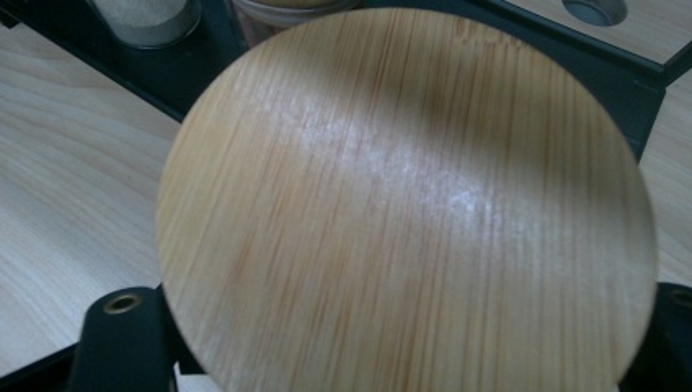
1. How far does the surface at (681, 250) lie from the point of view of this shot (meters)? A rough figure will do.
Approx. 0.19m.
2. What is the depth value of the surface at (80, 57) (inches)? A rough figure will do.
Approx. 8in.
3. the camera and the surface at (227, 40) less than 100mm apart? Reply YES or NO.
NO.
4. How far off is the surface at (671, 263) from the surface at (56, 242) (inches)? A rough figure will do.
Approx. 13in.
